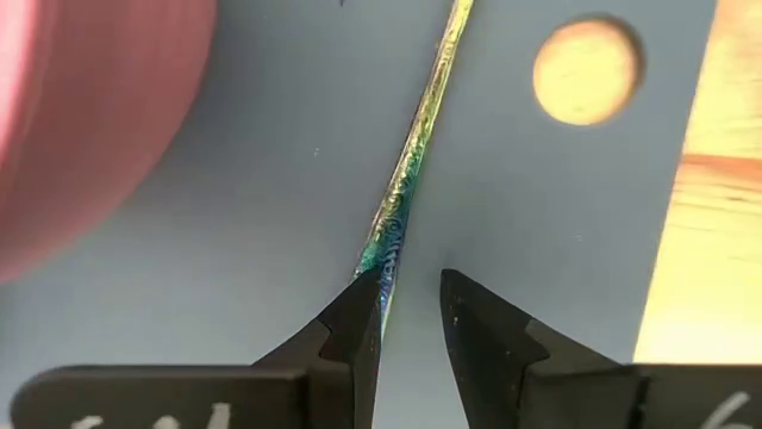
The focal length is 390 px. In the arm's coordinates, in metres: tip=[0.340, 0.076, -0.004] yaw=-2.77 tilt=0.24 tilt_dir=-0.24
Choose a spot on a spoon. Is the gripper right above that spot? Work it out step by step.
Spoon: at (411, 167)
Where the gripper would land: (417, 278)
Offset right in the picture ~ -0.003 m
Offset up in the picture ~ 0.032 m
Picture right, in the arm's axes = (cos(yaw), sin(yaw)) = (cos(-2.77), sin(-2.77)) = (-0.932, -0.363)
Picture up, in the arm's axes = (-sin(yaw), cos(yaw)) = (0.363, -0.932)
Move = offset right * picture right + offset up * picture up = -0.003 * (-0.932, -0.363) + 0.032 * (0.363, -0.932) = (0.014, -0.029) m
New position = tip + move = (0.340, 0.076) + (0.014, -0.029) = (0.354, 0.047) m
Length of the move = sqrt(0.014**2 + (-0.029)**2) = 0.032 m
Lined up (within 0.02 m)? 0.032 >= 0.02, so no
